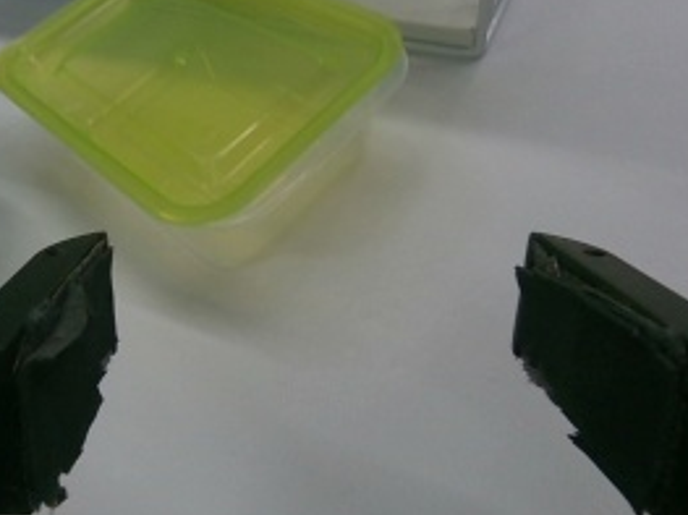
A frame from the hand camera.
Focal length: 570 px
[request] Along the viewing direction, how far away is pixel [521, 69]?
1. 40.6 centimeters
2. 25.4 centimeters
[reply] 2. 25.4 centimeters
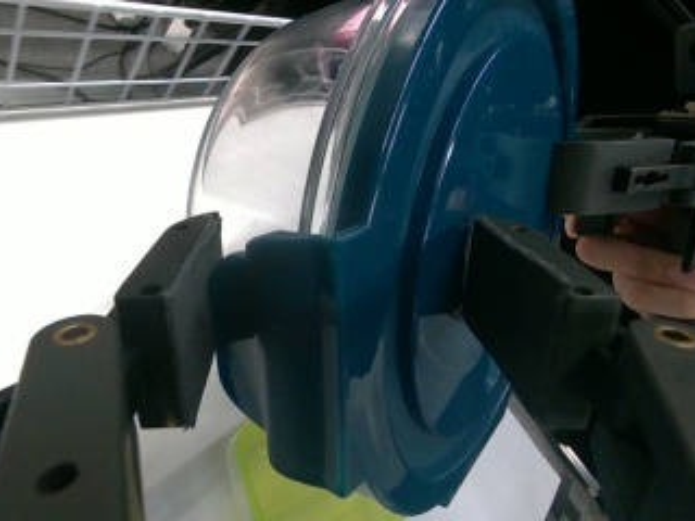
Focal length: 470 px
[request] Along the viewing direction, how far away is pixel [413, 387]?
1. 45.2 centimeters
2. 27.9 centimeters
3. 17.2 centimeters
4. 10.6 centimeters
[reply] 4. 10.6 centimeters
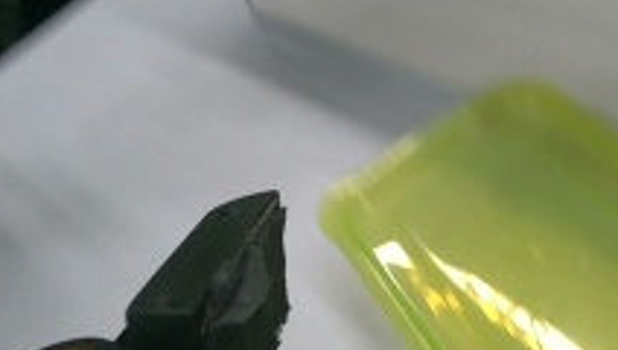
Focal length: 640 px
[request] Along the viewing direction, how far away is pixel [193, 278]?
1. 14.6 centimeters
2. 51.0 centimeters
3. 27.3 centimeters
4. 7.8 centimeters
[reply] 4. 7.8 centimeters
